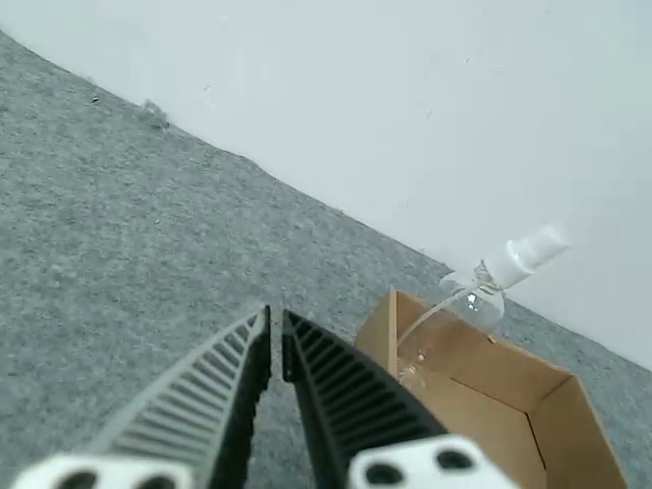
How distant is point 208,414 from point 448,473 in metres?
0.046

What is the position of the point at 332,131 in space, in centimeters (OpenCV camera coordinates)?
(1.5, -10.3, 42.6)

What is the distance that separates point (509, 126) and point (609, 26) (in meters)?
0.095

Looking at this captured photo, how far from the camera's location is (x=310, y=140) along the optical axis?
0.433 m

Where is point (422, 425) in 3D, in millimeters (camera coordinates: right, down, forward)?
(20, 33, 85)

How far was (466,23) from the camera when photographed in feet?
1.159

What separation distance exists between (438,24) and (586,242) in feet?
0.758

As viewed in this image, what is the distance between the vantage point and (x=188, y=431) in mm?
85

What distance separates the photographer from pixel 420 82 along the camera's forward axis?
15.18 inches

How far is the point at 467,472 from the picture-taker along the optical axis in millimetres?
71

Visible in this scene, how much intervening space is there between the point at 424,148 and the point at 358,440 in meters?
0.364

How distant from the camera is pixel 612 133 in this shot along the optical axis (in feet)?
1.201

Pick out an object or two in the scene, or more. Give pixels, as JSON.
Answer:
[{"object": "bottle", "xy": [478, 293]}]

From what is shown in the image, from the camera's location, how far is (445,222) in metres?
0.448

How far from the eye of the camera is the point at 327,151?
1.432 ft
